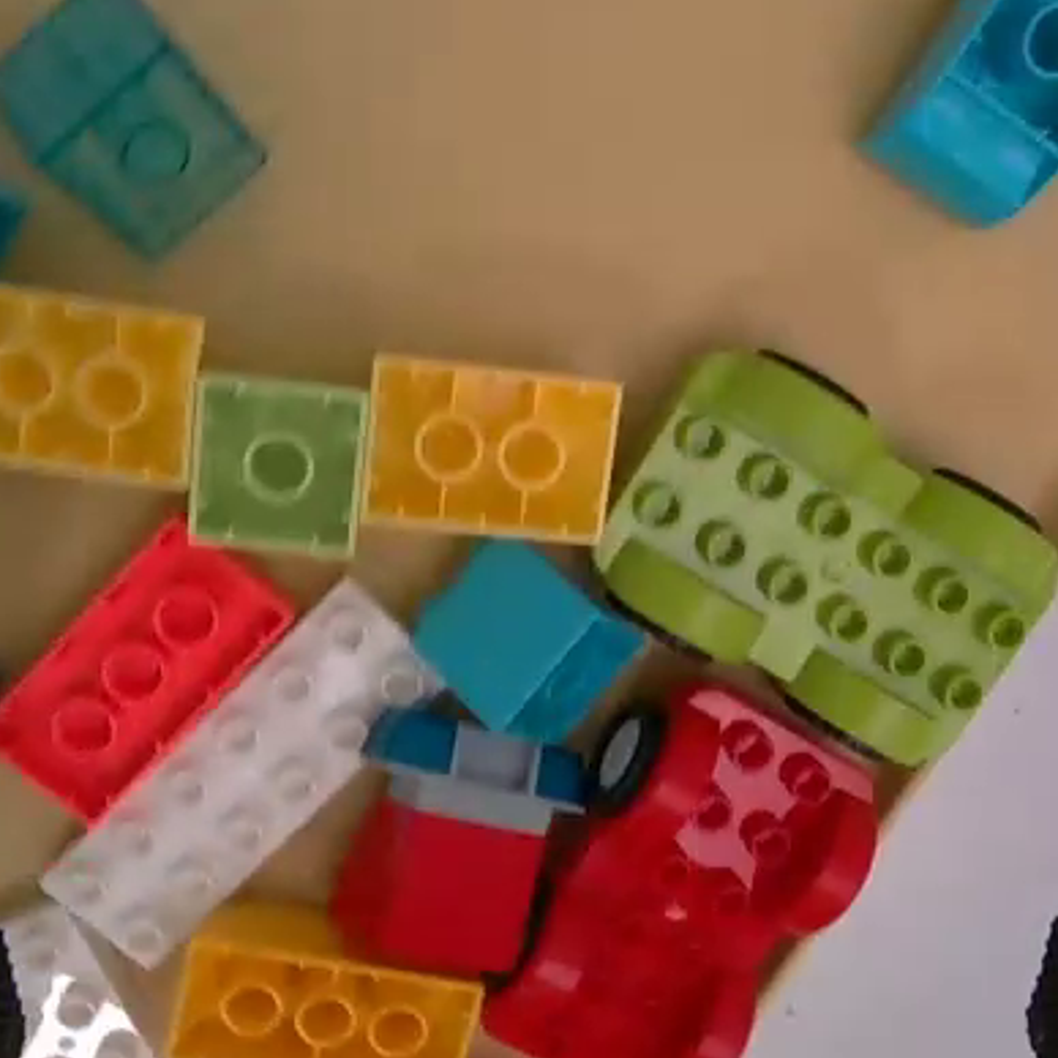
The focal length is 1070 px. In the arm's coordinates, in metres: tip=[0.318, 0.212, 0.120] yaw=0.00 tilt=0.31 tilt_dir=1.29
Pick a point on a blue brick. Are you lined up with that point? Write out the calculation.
Blue brick: at (516, 639)
Where the gripper would land: (473, 658)
Error right in the image: about 0.008 m
Error up in the image: about 0.004 m
Image right, in the arm's axes = (cos(yaw), sin(yaw)) = (cos(0.00), sin(0.00)) = (1.000, 0.000)
Image up, in the arm's axes = (-sin(yaw), cos(yaw)) = (0.000, 1.000)
Move = error right * image right + error up * image up = 0.008 * (1.000, 0.000) + 0.004 * (0.000, 1.000) = (0.008, 0.004) m
New position = tip + move = (0.318, 0.212) + (0.008, 0.004) = (0.326, 0.216) m
Length of the move = sqrt(0.008^2 + 0.004^2) = 0.009 m
Lined up (within 0.02 m)? 0.009 < 0.02, so yes
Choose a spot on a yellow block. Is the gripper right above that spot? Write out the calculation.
Yellow block: at (44, 380)
Where the gripper would land: (473, 658)
Error right in the image: about -0.079 m
Error up in the image: about 0.056 m
Image right, in the arm's axes = (cos(yaw), sin(yaw)) = (cos(0.00), sin(0.00)) = (1.000, 0.000)
Image up, in the arm's axes = (-sin(yaw), cos(yaw)) = (0.000, 1.000)
Move = error right * image right + error up * image up = -0.079 * (1.000, 0.000) + 0.056 * (0.000, 1.000) = (-0.079, 0.056) m
New position = tip + move = (0.318, 0.212) + (-0.079, 0.056) = (0.239, 0.268) m
Length of the move = sqrt((-0.079)^2 + 0.056^2) = 0.097 m
Lined up (within 0.02 m)? 0.097 >= 0.02, so no
